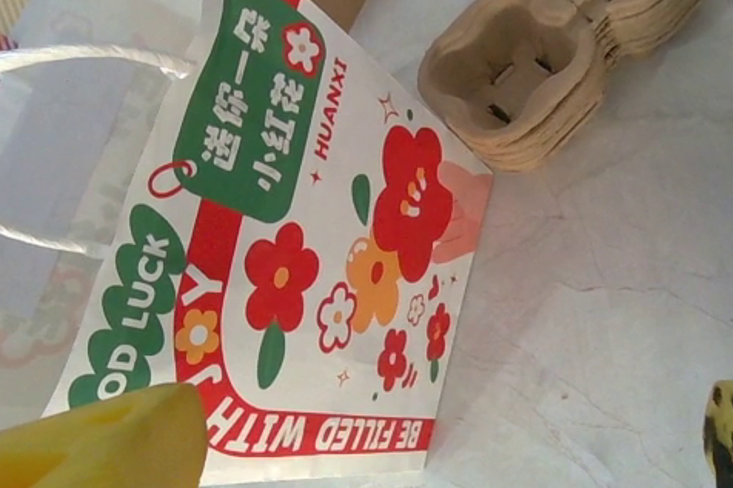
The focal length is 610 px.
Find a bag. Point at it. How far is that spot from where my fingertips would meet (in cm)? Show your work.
Where the fingertips would meet: at (453, 413), depth: about 9.3 cm
Bag: at (285, 268), depth: about 25.7 cm
Forward = object depth - fingertip depth = 25.7 - 9.3 = 16.4 cm
Right of the fingertips: about -6.9 cm
Down from the fingertips: about 0.0 cm
Straight-line distance = sqrt(forward^2 + right^2 + down^2) = sqrt(16.4^2 + (-6.9)^2 + 0.0^2) = 17.8 cm
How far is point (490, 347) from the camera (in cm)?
40.4
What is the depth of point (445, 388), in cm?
40.5
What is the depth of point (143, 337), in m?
0.198
